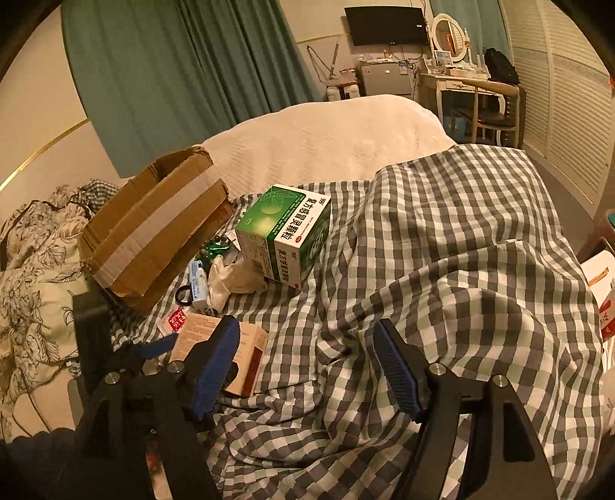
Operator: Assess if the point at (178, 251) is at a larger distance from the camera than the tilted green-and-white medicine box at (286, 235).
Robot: Yep
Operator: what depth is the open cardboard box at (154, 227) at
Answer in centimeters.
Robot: It's roughly 29.7 cm from the lens.
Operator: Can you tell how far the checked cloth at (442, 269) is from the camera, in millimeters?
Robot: That's 182 mm.
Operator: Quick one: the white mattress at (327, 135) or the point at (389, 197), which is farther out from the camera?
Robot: That would be the white mattress at (327, 135).
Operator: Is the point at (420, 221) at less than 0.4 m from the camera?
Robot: Yep
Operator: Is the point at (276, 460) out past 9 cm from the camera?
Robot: Yep
